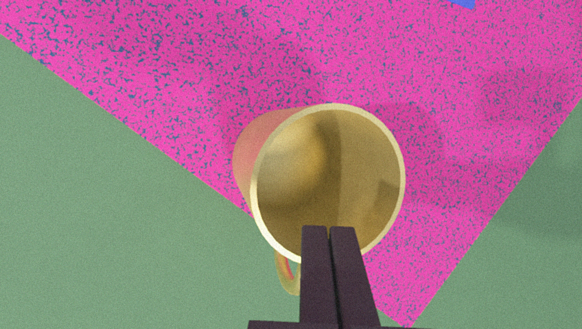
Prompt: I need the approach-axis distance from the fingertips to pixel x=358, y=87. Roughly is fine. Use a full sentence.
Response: The remaining forward travel before the fingers are even with pixel x=358, y=87 is 18 cm.

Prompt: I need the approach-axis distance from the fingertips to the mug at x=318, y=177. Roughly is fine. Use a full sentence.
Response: The remaining forward travel before the fingers are even with the mug at x=318, y=177 is 15 cm.

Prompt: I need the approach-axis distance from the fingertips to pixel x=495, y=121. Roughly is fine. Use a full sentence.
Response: The remaining forward travel before the fingers are even with pixel x=495, y=121 is 22 cm.

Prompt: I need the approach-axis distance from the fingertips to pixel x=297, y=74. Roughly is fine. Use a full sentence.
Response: The remaining forward travel before the fingers are even with pixel x=297, y=74 is 16 cm.

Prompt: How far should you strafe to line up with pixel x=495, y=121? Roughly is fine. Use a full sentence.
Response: To line the gripper up with pixel x=495, y=121, it needs to move 18 cm right.

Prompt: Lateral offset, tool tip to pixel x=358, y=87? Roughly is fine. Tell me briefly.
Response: Measured left/right from the fingertips, pixel x=358, y=87 sits 4 cm right.

